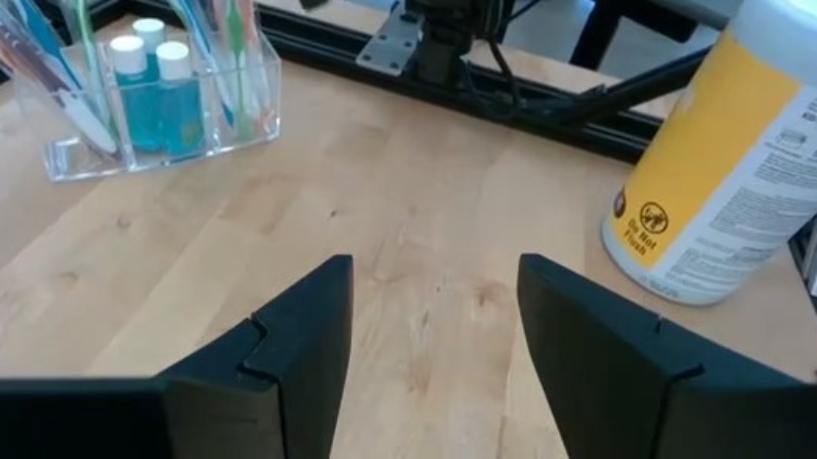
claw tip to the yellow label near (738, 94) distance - 0.278 m
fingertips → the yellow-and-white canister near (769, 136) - 0.279 m
